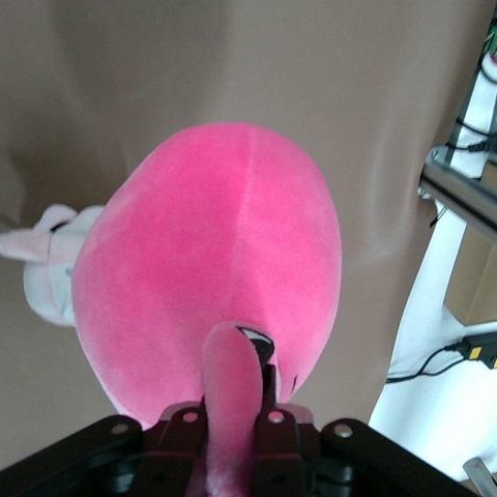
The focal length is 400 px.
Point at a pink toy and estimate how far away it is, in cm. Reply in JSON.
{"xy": [210, 258], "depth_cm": 16.4}
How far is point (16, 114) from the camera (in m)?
0.434
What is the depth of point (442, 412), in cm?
97.4
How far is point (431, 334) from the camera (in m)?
0.804
